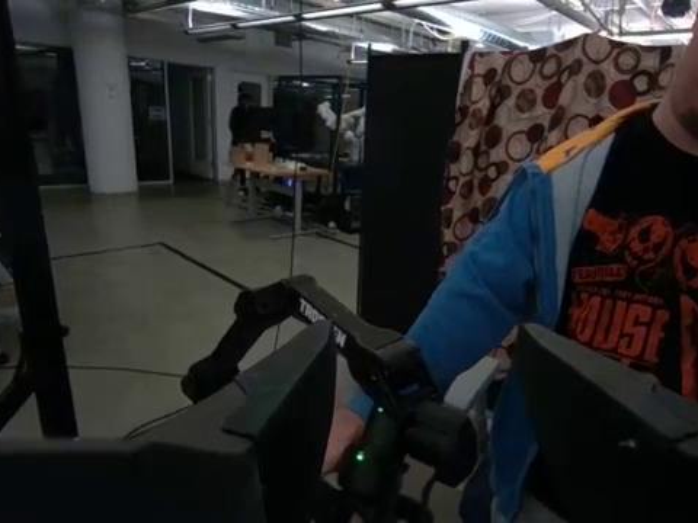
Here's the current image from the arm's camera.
I need to know which is nearer the camera, the spot at pixel (230, 388) or the spot at pixel (474, 208).
Answer: The spot at pixel (230, 388)
what is distance of the spot at pixel (442, 125) to the camera
Answer in metres.
Answer: 2.21 m
Is the camera closer to the spot at pixel (336, 37) than to the spot at pixel (413, 234)? True or false?
Answer: False
How far into the scene is the spot at pixel (186, 159), counting from the camera, in metres?
Answer: 6.77 m
Range to the spot at pixel (307, 254), in metres?
Answer: 5.00 m
Work out how far the spot at pixel (336, 37) is from the spot at pixel (442, 125). Answer in metres.
Answer: 4.40 m
